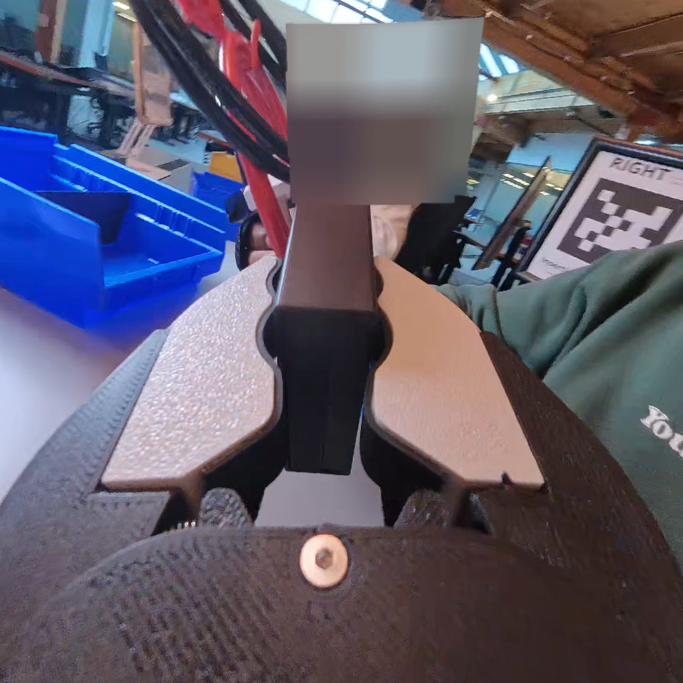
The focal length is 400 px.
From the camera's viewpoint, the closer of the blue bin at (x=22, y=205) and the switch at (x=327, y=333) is the switch.
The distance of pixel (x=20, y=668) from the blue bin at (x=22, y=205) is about 14.7in.
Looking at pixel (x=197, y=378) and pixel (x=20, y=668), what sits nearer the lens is pixel (x=20, y=668).
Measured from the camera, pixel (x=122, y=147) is 39.8in away.
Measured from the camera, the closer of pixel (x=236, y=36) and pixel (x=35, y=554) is pixel (x=35, y=554).
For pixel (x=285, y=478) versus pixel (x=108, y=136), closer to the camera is pixel (x=285, y=478).
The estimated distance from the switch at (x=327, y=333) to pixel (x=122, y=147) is 48.2in.
